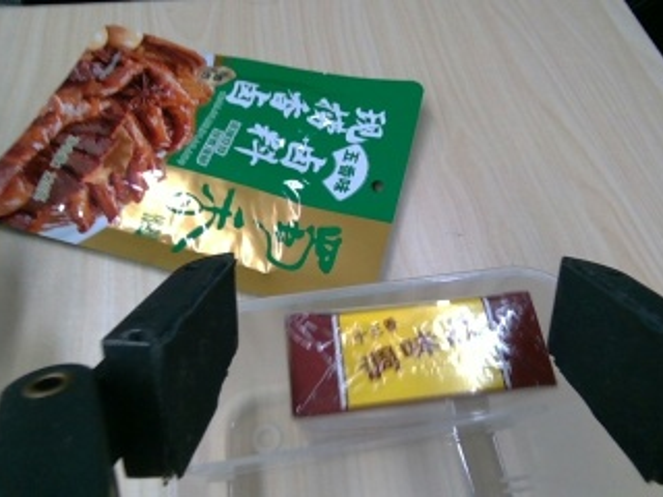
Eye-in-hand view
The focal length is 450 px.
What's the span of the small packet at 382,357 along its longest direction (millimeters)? 57 millimeters
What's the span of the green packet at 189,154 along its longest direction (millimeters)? 227 millimeters
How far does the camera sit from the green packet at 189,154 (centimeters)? 26.1 centimeters
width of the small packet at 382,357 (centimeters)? 2.0 centimeters
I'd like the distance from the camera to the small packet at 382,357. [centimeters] 9.9 centimeters
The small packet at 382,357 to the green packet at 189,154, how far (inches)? 8.1 inches
